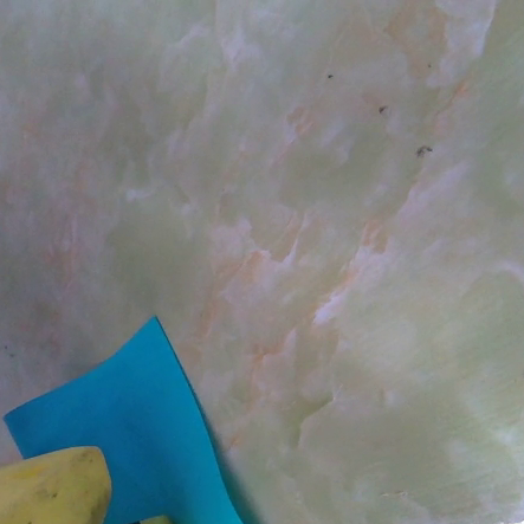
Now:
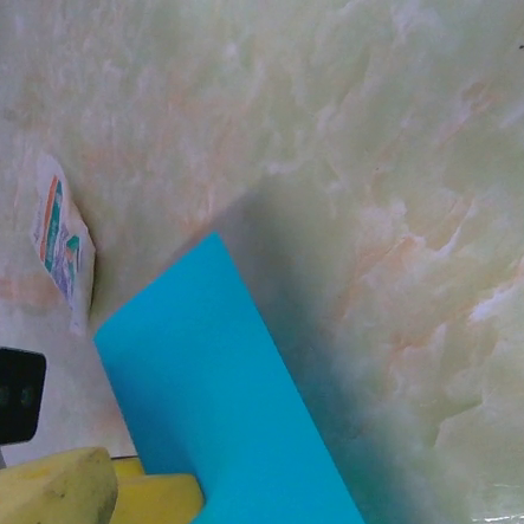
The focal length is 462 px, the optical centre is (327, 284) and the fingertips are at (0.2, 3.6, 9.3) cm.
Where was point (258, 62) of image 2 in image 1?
[107, 91]
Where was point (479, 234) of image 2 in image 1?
[313, 244]
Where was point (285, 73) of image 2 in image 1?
[134, 102]
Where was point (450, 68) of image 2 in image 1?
[275, 94]
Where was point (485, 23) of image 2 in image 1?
[299, 55]
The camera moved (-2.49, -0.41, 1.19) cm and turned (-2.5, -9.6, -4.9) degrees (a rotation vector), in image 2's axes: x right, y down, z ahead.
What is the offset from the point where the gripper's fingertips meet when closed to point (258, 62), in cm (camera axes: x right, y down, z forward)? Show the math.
Match in image 1: (107, 91)
Lens distortion: small
Without the rotation = (107, 91) rotated by (2.5, 9.6, 4.9) degrees = (209, 65)
Parallax in x = 209 - 258 = -49 px
Pixels from centre = 209 - 327 = -118 px
Depth = (focal length * move right - pixels from centre * move ahead) / parallax = (462 * (-2.49) - (-118) * 1.19) / (-49) = (-1150.38 - (-140.42)) / (-49) = -1009.96 / (-49) = 20.6 cm
Right of the camera = (x - centre x) * depth / focal length = (258 - 327) * 20.6 / 462 = -3.1 cm
Down from the camera = (y - centre y) * depth / focal length = (62 - 284) * 20.6 / 462 = -9.9 cm
Offset = (right, down, depth) - fingertips = (-3.1, -9.9, 20.6) - (0.2, 3.6, 9.3) = (-3.3, -13.5, 11.3) cm
Would closing now pinch that exact spot? no
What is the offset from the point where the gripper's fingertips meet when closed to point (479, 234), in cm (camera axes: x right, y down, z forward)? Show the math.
Match in image 1: (313, 244)
Lens distortion: small
Without the rotation = (313, 244) rotated by (2.5, 9.6, 4.9) degrees = (395, 225)
Parallax in x = 395 - 479 = -84 px
Pixels from centre = 395 - 327 = 68 px
Depth = (focal length * move right - pixels from centre * move ahead) / parallax = (462 * (-2.49) - 68 * 1.19) / (-84) = (-1150.38 - 80.92) / (-84) = -1231.3 / (-84) = 14.7 cm
Right of the camera = (x - centre x) * depth / focal length = (479 - 327) * 14.7 / 462 = 4.8 cm
Down from the camera = (y - centre y) * depth / focal length = (234 - 284) * 14.7 / 462 = -1.6 cm
Offset = (right, down, depth) - fingertips = (4.8, -1.6, 14.7) - (0.2, 3.6, 9.3) = (4.6, -5.2, 5.4) cm
Would closing now pinch that exact spot? no
